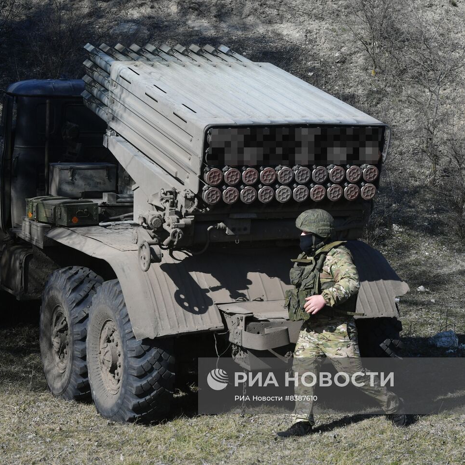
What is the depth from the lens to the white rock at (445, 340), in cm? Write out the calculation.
Opposite edges: (429, 340), (458, 339)
Real size across the view ≈ 31.4 cm
Size in pixels = √((458 - 429)² + (340 - 339)²) = 29 px
Focal length ≈ 760 px
Depth = focal length × real size / size in pixels = 760 × 31.4 / 29 = 822.9 cm
